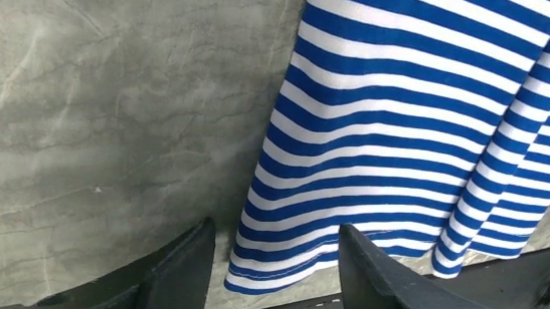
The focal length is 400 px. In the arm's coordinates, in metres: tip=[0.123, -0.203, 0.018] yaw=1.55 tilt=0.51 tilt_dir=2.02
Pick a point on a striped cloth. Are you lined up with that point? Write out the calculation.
Striped cloth: pixel (446, 95)
Spot straight below the gripper: (274, 229)
Gap right in the image ≈ 0.069 m
Gap up in the image ≈ 0.043 m
Image right, in the arm's axes = (cos(yaw), sin(yaw)) = (cos(1.55), sin(1.55)) = (0.021, 1.000)
Image up, in the arm's axes = (-sin(yaw), cos(yaw)) = (-1.000, 0.021)
Move = gap right × image right + gap up × image up = 0.069 × (0.021, 1.000) + 0.043 × (-1.000, 0.021) = (-0.042, 0.070) m
Target = tip + move = (0.123, -0.203) + (-0.042, 0.070) = (0.081, -0.133) m
Length of the move = √((-0.042)² + 0.070²) = 0.082 m
Lined up (within 0.02 m)? 0.082 ≥ 0.02, so no
